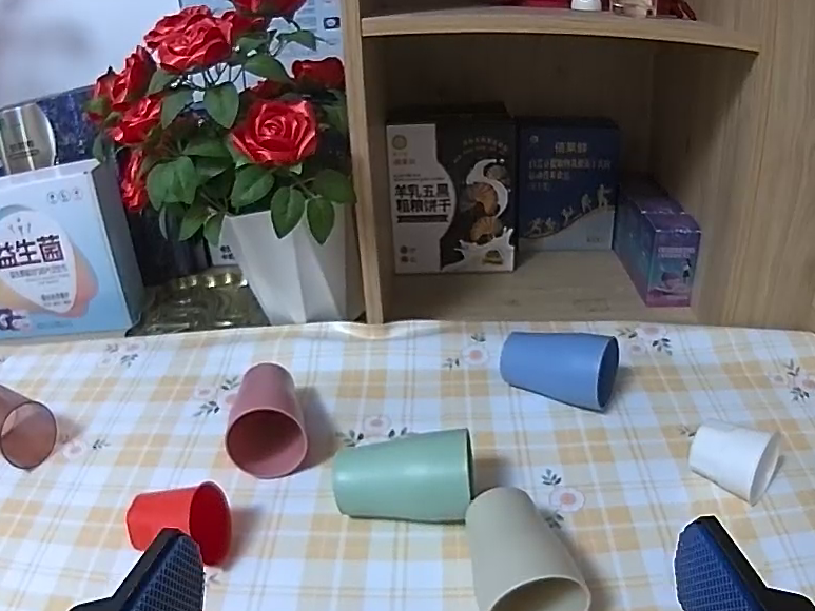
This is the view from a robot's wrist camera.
depth of the green cup located at (411, 475)
About 47.8 cm.
Give me the width of the green cup located at (411, 475), please.
About 6.4 cm.
Checking: how far is the blue cup located at (576, 371) from my camera right now?
About 59.3 cm.
Quick one: the white cup located at (734, 456) or the pink cup located at (253, 422), which is farther out from the camera?
The pink cup.
